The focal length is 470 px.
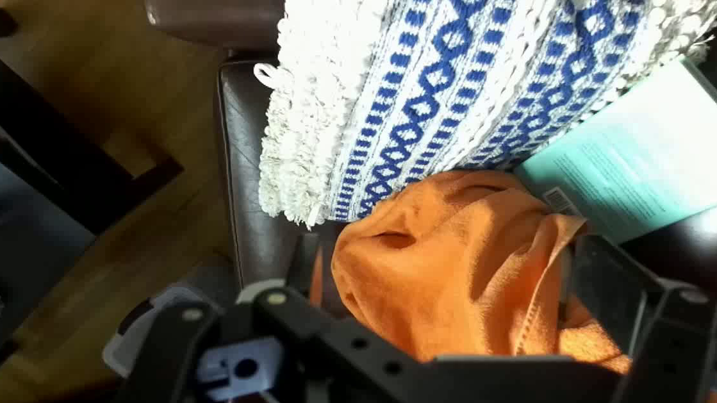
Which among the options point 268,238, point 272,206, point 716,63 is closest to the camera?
point 716,63

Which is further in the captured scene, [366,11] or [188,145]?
[188,145]

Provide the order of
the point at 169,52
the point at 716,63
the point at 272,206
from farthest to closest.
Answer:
1. the point at 169,52
2. the point at 272,206
3. the point at 716,63

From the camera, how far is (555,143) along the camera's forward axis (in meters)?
0.61

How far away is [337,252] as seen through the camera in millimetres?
799

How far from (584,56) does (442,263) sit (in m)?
0.30

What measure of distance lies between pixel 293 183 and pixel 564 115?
36.9 cm

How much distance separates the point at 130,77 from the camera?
1270 mm

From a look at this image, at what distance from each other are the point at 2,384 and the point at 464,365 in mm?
2145

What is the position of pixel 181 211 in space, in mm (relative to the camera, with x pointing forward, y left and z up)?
(1402, 530, -31)

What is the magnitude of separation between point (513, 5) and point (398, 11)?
112mm

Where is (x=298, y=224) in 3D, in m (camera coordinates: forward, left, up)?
(0.859, 0.111, -0.042)

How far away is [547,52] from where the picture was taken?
0.49 m

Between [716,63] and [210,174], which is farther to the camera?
[210,174]

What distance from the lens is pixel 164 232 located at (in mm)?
1429

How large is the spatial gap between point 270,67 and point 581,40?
338 millimetres

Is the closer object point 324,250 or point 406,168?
point 406,168

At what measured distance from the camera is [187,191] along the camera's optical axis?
4.524 feet

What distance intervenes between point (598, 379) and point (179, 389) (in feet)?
0.26

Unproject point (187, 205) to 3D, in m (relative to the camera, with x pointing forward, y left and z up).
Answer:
(1.395, 0.510, -0.011)

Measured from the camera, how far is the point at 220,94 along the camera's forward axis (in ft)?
2.62

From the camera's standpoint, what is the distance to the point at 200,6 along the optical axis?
67.9cm

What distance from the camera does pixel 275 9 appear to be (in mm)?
683
